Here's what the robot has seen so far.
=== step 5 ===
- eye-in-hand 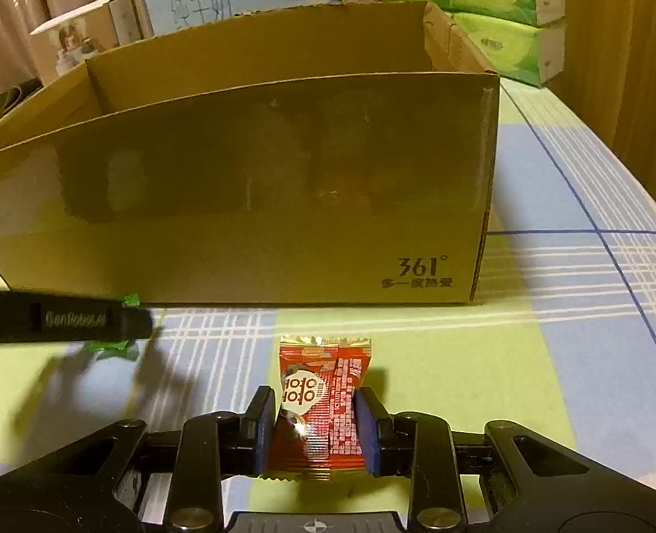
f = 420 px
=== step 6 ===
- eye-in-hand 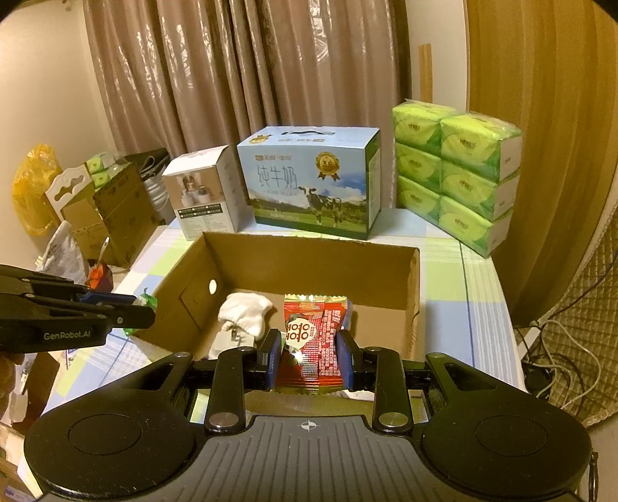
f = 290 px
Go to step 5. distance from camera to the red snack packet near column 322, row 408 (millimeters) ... 139
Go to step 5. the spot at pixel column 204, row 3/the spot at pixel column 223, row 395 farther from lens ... spot at pixel column 204, row 3
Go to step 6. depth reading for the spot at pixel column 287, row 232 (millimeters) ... 649
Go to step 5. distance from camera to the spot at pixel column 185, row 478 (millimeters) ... 65
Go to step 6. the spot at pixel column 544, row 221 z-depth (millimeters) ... 582
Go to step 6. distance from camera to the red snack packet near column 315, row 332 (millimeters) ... 147
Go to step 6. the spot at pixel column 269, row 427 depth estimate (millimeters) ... 56
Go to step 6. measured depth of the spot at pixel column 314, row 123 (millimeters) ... 1332
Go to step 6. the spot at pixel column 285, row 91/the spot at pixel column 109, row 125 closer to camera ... spot at pixel column 285, row 91
